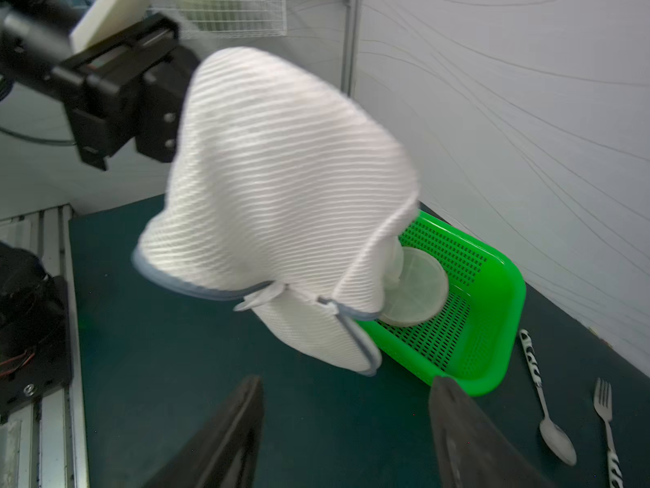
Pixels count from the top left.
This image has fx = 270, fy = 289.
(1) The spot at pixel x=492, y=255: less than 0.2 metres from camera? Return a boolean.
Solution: False
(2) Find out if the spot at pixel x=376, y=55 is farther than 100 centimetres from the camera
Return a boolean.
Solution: False
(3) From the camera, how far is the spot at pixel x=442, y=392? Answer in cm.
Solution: I'd estimate 8.6 centimetres.
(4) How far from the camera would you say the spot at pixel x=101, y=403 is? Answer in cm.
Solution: Roughly 38.8 centimetres from the viewpoint.
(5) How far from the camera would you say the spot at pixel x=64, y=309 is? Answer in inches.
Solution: About 18.5 inches from the camera.
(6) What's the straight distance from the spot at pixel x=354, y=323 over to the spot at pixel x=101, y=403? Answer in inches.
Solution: Best guess: 15.7 inches.
